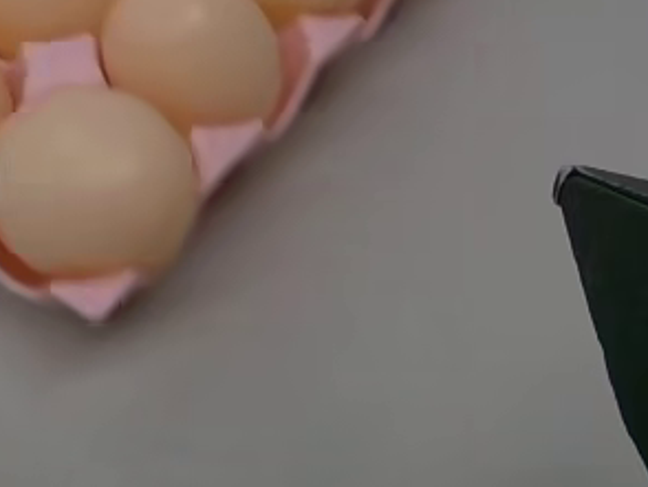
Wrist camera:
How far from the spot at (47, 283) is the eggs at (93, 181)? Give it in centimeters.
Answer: 2.2 cm
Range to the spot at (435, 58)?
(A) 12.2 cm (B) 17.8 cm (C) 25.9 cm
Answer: (C)
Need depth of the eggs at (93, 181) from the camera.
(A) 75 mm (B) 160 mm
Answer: (B)
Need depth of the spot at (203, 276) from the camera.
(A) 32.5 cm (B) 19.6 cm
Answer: (B)
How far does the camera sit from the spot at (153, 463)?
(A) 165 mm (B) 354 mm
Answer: (A)
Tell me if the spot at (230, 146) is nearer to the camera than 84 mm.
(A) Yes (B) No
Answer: (B)
